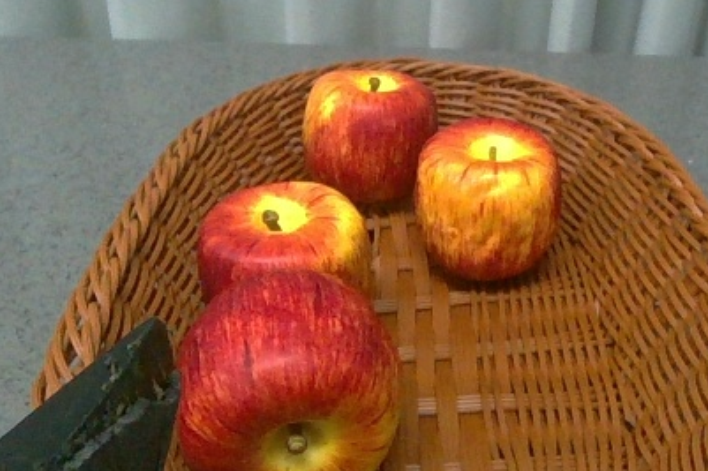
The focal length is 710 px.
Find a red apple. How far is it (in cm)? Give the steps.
Pixel: (369, 122)
Edges: (366, 202), (372, 72)
Apparent size = sqrt((372 - 366)^2 + (202 - 72)^2) = 130 px
Physical size: about 6.8 cm
Distance = focal length * physical size / apparent size = 710 * 6.8 / 130 = 37.1 cm
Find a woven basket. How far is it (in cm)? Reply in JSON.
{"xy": [581, 448], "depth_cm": 25.3}
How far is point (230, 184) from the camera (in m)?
0.355
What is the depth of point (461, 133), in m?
0.326
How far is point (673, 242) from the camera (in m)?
0.287
